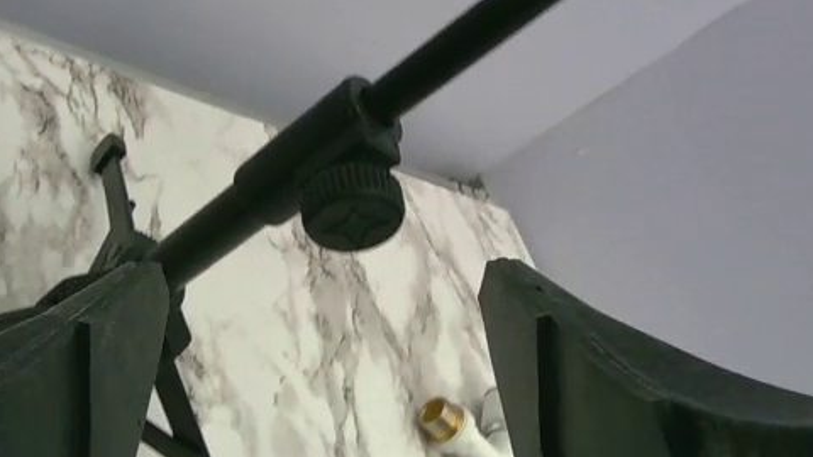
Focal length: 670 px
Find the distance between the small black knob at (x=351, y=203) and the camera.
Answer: 5.6 in
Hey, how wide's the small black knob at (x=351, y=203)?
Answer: 0.9 in
